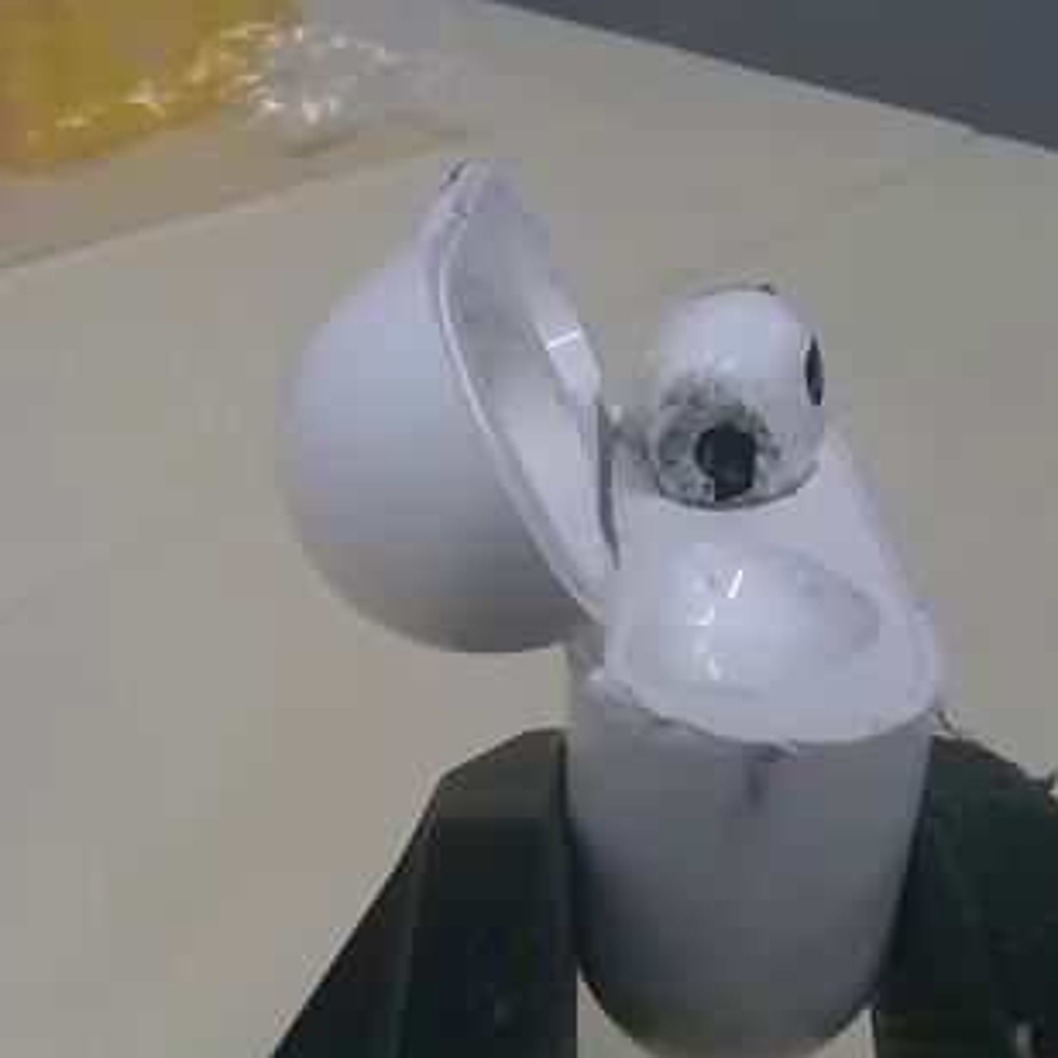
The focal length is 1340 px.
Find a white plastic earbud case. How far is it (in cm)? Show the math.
Pixel: (753, 661)
Endpoints: (409, 246), (881, 967)
Size in the image = √((881 - 409)² + (967 - 246)²) = 862 px
True size ≈ 4.8 cm
Depth = focal length × true size / size in the image = 1340 × 4.8 / 862 = 7.5 cm
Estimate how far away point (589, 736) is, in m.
0.072
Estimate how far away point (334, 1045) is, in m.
0.064
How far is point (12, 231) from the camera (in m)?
0.410
